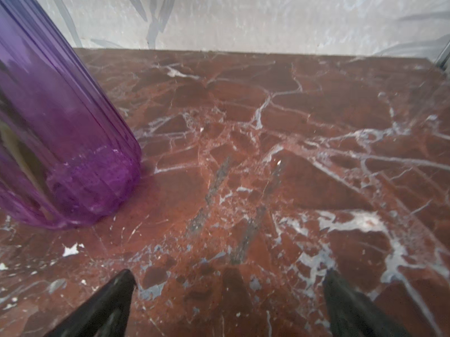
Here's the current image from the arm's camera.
the purple vase seen at (x=51, y=149) distance along gripper axis: 6.5 centimetres
left-right and up-down from the gripper's centerline to the purple vase seen at (x=51, y=149): 12.0 centimetres to the left / 4.0 centimetres up
